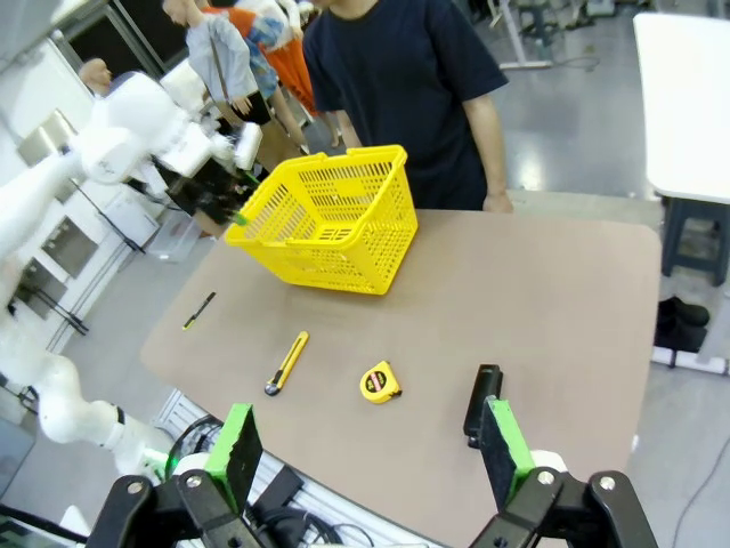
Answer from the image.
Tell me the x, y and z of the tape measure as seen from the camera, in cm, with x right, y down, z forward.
(2.3, 16.2, 65.1)

